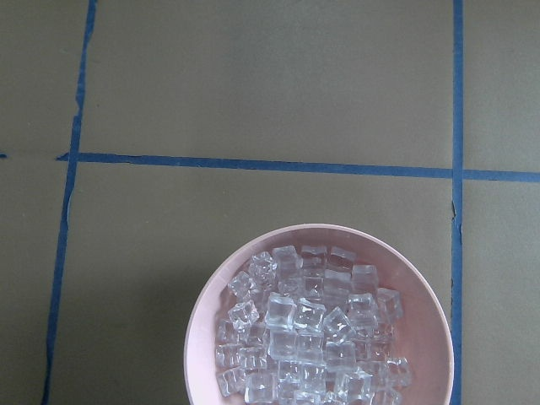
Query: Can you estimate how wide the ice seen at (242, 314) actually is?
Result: roughly 0.024 m
